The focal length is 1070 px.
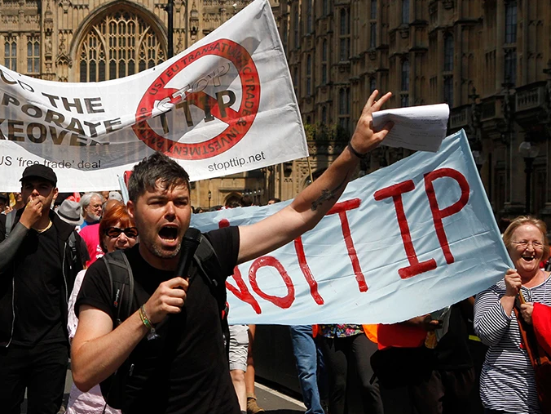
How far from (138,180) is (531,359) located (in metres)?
2.67

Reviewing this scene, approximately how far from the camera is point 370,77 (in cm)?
4435

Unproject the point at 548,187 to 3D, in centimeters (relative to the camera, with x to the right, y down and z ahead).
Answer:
(624, -45, 2474)

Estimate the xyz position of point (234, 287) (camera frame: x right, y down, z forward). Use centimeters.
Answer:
(-24, 46, 615)

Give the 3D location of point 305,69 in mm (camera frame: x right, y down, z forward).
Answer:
(1674, -7716, 60648)

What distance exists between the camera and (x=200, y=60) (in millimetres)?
7304

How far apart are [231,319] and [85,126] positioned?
2129mm

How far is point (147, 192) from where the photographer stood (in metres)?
3.36

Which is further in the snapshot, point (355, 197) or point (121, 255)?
point (355, 197)

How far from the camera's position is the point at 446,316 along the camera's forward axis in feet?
20.4

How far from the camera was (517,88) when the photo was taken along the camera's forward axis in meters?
25.6

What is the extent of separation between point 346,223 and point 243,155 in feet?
4.72

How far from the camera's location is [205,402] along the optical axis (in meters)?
3.36

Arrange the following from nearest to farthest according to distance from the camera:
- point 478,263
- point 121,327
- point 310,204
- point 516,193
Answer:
point 121,327
point 310,204
point 478,263
point 516,193

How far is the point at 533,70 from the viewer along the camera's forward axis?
87.5ft

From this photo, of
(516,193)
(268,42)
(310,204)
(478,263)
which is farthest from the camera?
(516,193)

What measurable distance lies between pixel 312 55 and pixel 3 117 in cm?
5206

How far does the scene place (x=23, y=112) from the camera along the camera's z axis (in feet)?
23.8

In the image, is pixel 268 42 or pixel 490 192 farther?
pixel 490 192

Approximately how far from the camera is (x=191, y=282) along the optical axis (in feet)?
11.2

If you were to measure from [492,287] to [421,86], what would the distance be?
31.1 meters

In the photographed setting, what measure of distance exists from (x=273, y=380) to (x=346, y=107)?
1585 inches

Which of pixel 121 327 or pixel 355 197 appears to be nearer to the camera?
pixel 121 327
